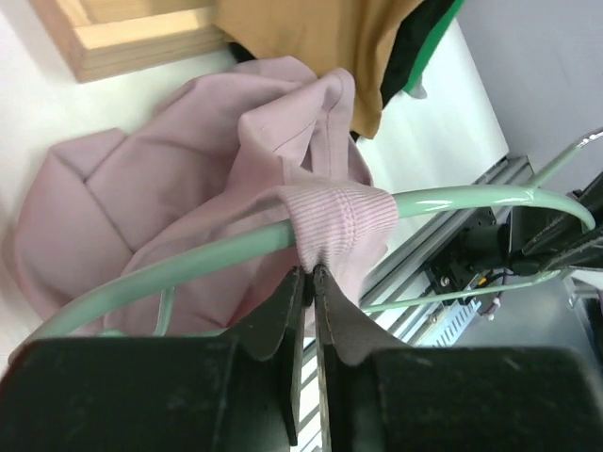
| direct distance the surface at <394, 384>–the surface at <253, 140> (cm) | 25.2 |
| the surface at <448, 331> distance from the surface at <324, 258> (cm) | 42.0 |
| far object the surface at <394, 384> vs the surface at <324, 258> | surface at <324, 258> |
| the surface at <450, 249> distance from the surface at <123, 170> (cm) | 42.4 |
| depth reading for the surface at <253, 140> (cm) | 27.0 |
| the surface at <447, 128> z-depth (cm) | 57.9 |
